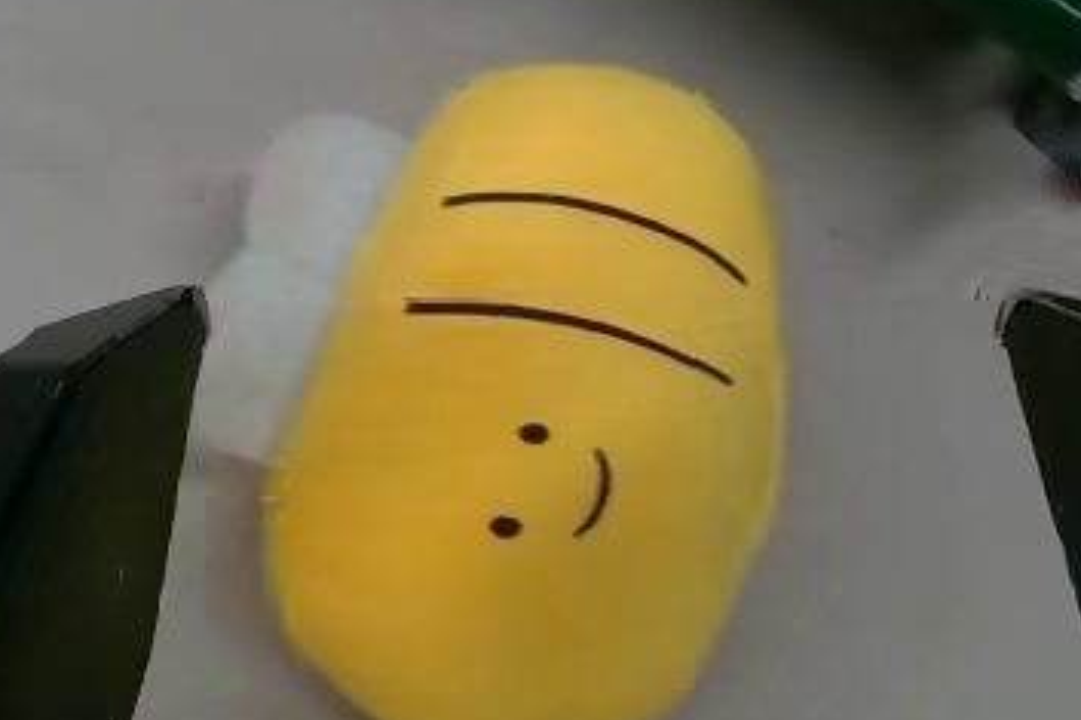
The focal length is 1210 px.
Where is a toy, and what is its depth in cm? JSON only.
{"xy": [528, 409], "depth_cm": 14.5}
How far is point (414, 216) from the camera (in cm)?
16.3
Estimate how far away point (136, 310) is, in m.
0.093
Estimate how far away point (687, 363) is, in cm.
15.6
